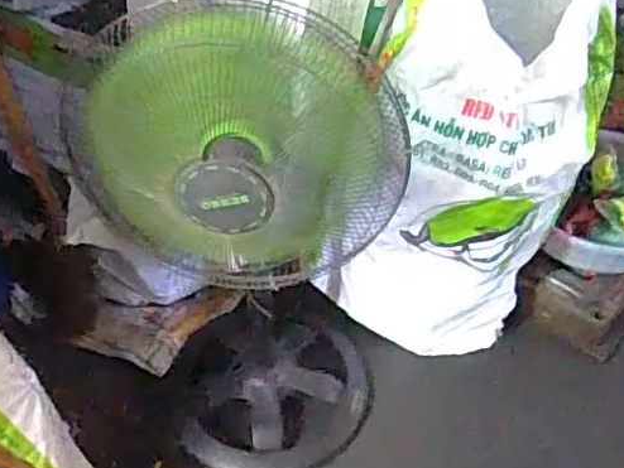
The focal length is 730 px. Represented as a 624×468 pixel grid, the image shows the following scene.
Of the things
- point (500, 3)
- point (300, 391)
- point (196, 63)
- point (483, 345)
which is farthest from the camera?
point (483, 345)

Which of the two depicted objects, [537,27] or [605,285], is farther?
[605,285]

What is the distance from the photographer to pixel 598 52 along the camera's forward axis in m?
1.144

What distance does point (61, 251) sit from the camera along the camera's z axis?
62.72 inches

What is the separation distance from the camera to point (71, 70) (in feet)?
4.496

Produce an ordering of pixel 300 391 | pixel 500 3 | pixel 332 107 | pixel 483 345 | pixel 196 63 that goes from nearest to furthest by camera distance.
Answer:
pixel 196 63
pixel 332 107
pixel 500 3
pixel 300 391
pixel 483 345

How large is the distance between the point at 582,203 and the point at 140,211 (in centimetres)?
103.5

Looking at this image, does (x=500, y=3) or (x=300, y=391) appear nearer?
(x=500, y=3)

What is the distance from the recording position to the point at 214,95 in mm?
865

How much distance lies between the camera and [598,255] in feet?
4.988

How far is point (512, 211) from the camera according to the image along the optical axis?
3.946 feet

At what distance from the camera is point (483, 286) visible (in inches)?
54.91

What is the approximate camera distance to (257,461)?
1344 millimetres

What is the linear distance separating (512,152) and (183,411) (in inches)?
29.94

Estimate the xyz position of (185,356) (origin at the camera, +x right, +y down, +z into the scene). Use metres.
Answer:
(-0.257, 0.248, 1.474)

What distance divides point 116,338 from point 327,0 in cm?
81.9

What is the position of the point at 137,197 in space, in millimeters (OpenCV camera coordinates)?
(-223, -47, 927)

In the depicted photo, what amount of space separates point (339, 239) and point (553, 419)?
2.376ft

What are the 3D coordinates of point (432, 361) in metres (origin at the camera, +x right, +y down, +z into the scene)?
(0.251, 0.265, 1.513)

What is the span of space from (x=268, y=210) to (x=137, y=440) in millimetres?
680

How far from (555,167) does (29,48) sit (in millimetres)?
982

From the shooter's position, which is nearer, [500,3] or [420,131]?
[420,131]

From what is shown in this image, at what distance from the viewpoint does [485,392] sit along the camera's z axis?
1.503 metres
